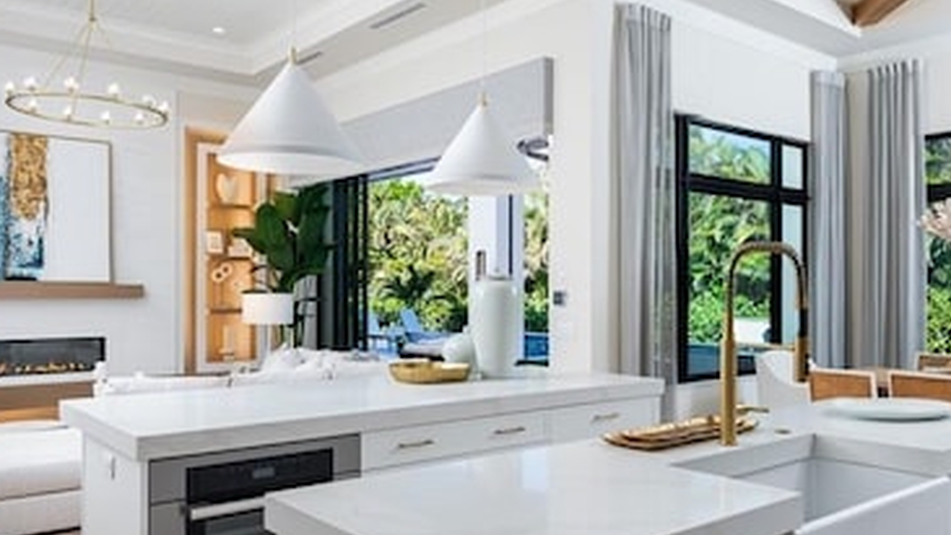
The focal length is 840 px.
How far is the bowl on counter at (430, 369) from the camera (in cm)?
340.2
